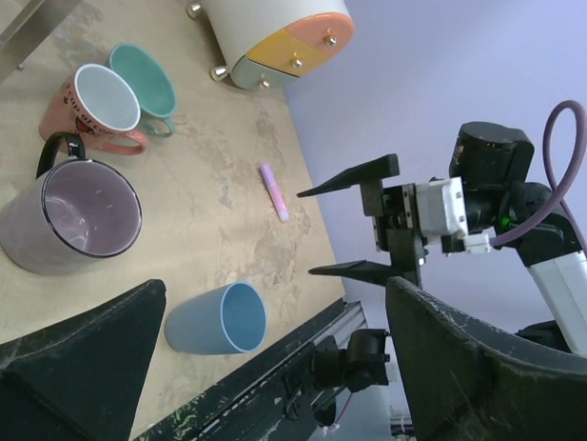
- camera range to the spot at pixel (259, 269): 64 centimetres
- camera range to the spot at pixel (311, 253): 82 centimetres
- camera range to the spot at pixel (510, 418): 6 centimetres
